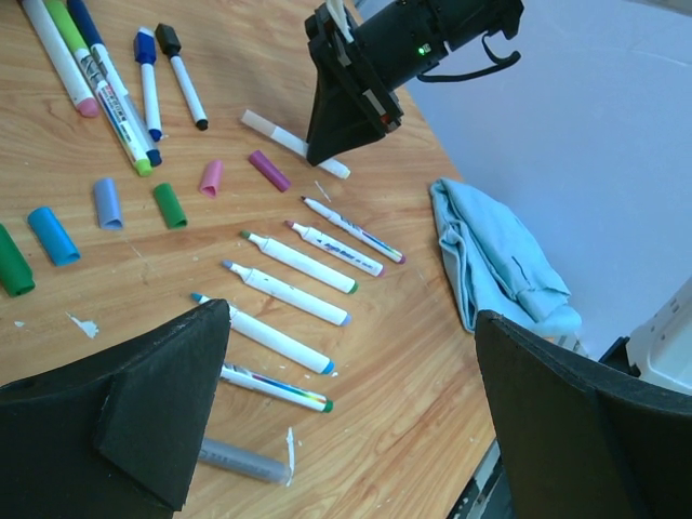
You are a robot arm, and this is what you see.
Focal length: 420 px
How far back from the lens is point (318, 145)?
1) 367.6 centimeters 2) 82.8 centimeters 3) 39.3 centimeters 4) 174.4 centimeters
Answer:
3
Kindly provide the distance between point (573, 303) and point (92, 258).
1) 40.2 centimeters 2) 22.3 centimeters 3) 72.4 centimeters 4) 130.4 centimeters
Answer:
3
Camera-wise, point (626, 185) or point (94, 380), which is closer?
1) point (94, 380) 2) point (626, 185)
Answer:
1
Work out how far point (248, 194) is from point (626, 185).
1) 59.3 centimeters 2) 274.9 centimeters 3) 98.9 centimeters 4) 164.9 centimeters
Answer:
1
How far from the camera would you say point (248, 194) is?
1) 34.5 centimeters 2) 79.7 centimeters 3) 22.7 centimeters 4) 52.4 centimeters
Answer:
1
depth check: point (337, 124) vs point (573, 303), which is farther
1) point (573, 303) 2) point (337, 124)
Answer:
1
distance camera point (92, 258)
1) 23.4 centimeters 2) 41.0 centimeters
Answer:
1
